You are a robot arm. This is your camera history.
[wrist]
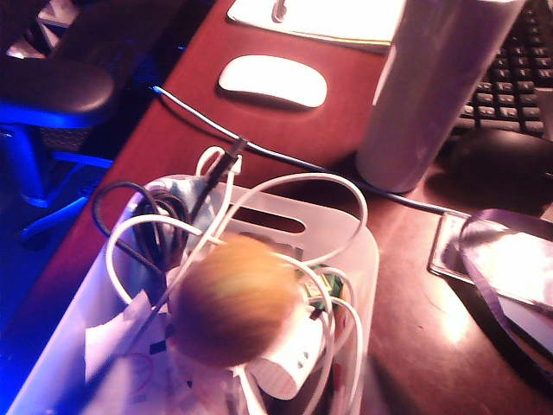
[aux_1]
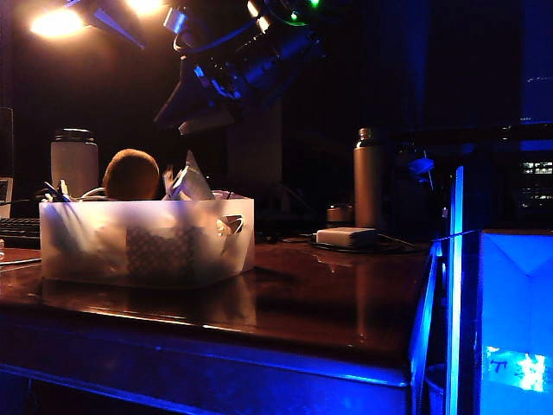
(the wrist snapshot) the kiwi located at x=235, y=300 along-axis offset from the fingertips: 68mm
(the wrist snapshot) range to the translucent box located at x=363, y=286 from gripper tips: 137mm
